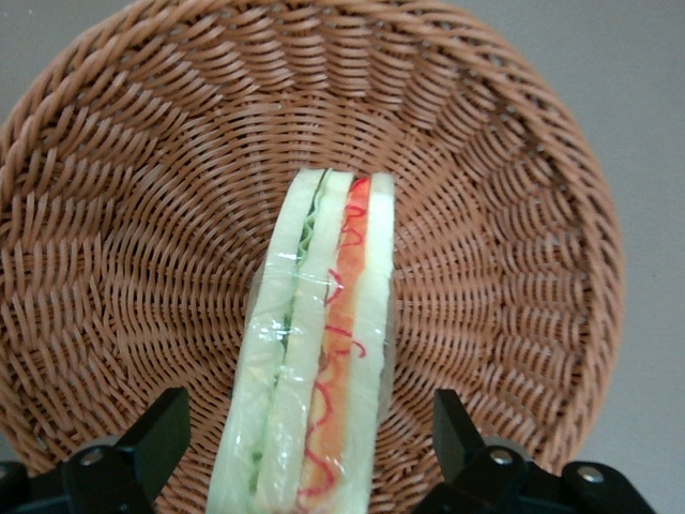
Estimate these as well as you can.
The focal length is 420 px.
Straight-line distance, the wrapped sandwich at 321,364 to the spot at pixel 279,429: 0.025 meters.
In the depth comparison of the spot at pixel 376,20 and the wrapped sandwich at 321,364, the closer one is the wrapped sandwich at 321,364.
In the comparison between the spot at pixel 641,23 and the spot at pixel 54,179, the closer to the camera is the spot at pixel 54,179.
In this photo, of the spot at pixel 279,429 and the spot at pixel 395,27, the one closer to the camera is the spot at pixel 279,429.
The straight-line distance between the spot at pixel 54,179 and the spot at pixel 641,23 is 0.303 meters.
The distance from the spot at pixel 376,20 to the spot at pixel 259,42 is 0.052 meters.
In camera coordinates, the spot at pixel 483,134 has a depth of 0.192 meters.
